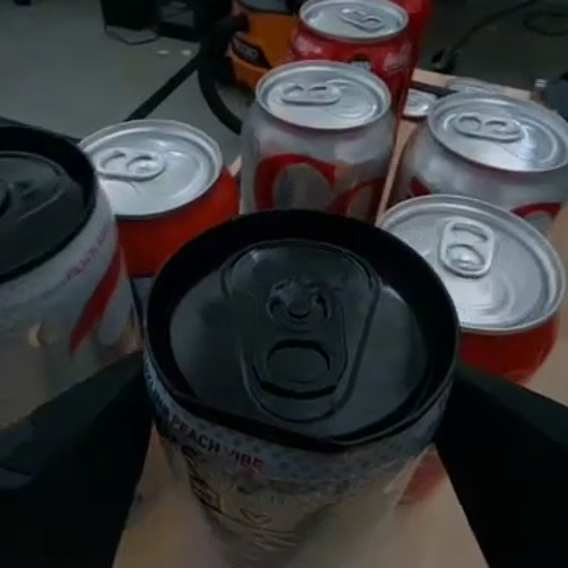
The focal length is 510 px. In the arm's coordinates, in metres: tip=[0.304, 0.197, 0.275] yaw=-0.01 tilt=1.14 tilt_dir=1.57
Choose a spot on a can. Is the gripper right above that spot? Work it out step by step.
Can: at (291, 363)
Where the gripper would land: (295, 378)
Offset right in the picture ≈ -0.003 m
Offset up in the picture ≈ -0.013 m, ignoring height (the point only appears above the landing spot because of the viewpoint)
Picture right, in the arm's axes = (cos(yaw), sin(yaw)) = (cos(-0.01), sin(-0.01)) = (1.000, -0.010)
Picture up, in the arm's axes = (-sin(yaw), cos(yaw)) = (0.010, 1.000)
Move = offset right × picture right + offset up × picture up = -0.003 × (1.000, -0.010) + (-0.013) × (0.010, 1.000) = (-0.003, -0.013) m
Target = tip + move = (0.304, 0.197) + (-0.003, -0.013) = (0.301, 0.184) m
Length of the move = √((-0.003)² + (-0.013)²) = 0.013 m
Lined up (within 0.02 m)? 0.013 < 0.02, so yes
